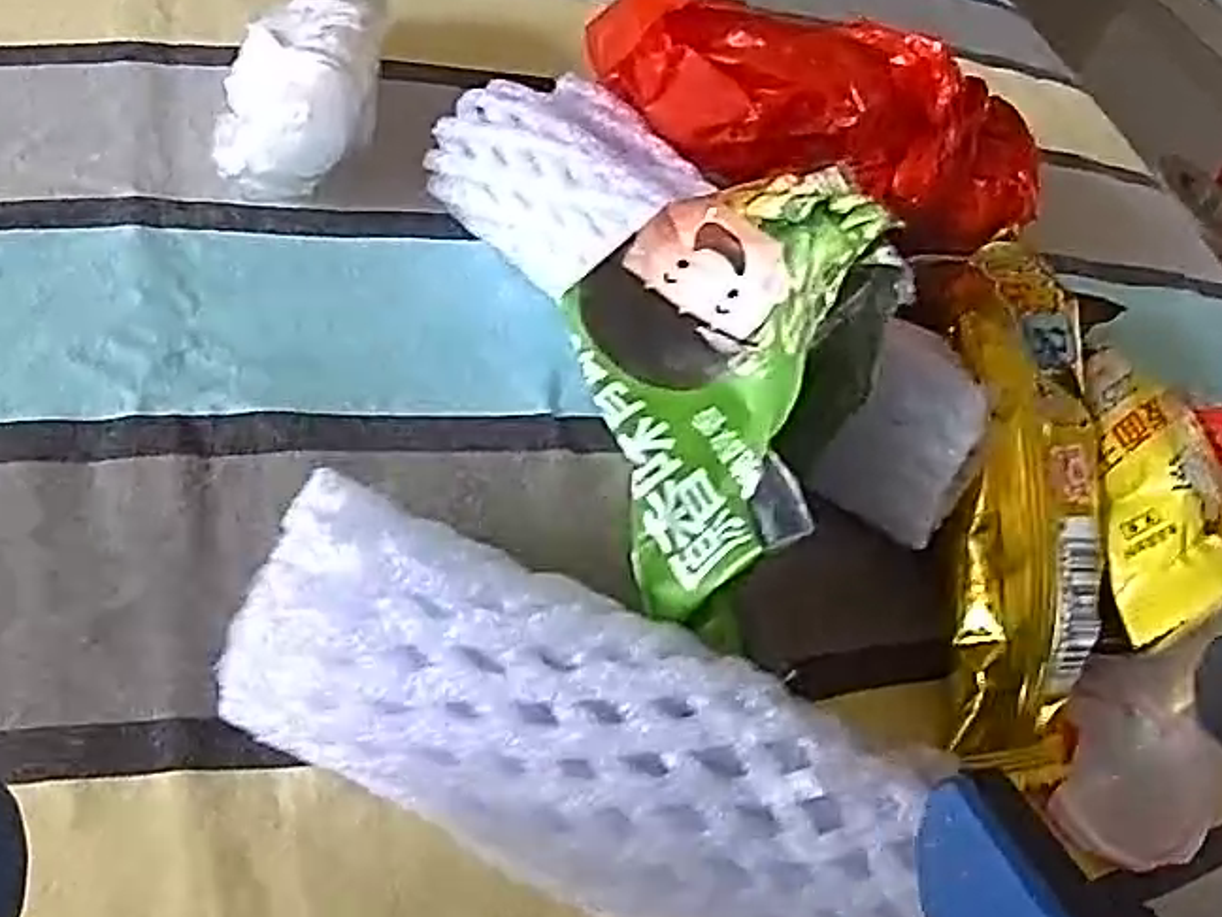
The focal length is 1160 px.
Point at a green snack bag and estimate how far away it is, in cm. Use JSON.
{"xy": [704, 317], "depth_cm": 15.2}
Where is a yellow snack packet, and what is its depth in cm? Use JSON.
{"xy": [1019, 540], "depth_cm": 17.9}
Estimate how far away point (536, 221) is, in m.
0.204
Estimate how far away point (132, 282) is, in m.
0.196
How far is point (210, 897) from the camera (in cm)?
13.7
